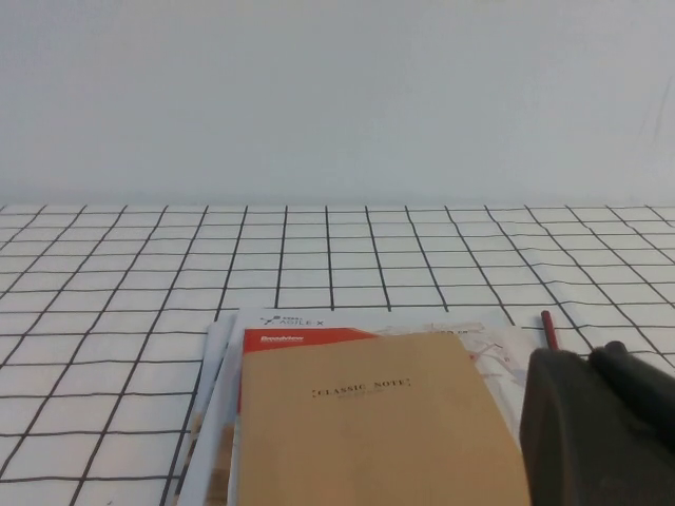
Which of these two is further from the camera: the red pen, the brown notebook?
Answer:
red pen
